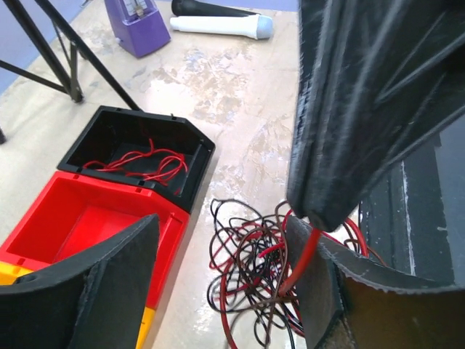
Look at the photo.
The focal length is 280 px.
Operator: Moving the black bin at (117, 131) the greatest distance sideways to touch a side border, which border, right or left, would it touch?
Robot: right
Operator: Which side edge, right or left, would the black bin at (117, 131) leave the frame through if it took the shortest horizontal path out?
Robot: left
